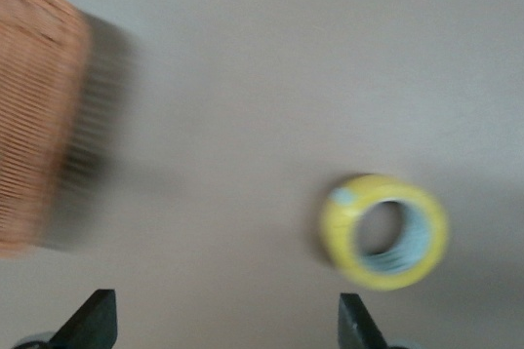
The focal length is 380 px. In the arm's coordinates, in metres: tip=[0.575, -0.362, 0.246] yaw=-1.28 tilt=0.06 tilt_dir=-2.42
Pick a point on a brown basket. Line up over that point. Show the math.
Brown basket: at (13, 41)
Going straight down, the gripper lands at: (236, 195)
Gap right in the image ≈ -0.216 m
Gap up in the image ≈ 0.163 m
Image right, in the arm's axes = (cos(yaw), sin(yaw)) = (cos(-1.28), sin(-1.28)) = (0.287, -0.958)
Image up, in the arm's axes = (-sin(yaw), cos(yaw)) = (0.958, 0.287)
Move = gap right · image right + gap up · image up = -0.216 · (0.287, -0.958) + 0.163 · (0.958, 0.287) = (0.094, 0.254) m
New position = tip + move = (0.575, -0.362) + (0.094, 0.254) = (0.669, -0.108) m
Length of the move = √(0.094² + 0.254²) = 0.271 m
Already lined up (within 0.02 m)? 0.271 ≥ 0.02, so no
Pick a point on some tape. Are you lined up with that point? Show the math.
Tape: at (419, 249)
Going straight down, the gripper lands at: (236, 195)
Gap right in the image ≈ 0.188 m
Gap up in the image ≈ -0.056 m
Image right, in the arm's axes = (cos(yaw), sin(yaw)) = (cos(-1.28), sin(-1.28)) = (0.287, -0.958)
Image up, in the arm's axes = (-sin(yaw), cos(yaw)) = (0.958, 0.287)
Move = gap right · image right + gap up · image up = 0.188 · (0.287, -0.958) + (-0.056) · (0.958, 0.287) = (0.000, -0.196) m
New position = tip + move = (0.575, -0.362) + (0.000, -0.196) = (0.575, -0.558) m
Length of the move = √(0.000² + (-0.196)²) = 0.196 m
Lined up (within 0.02 m)? 0.196 ≥ 0.02, so no
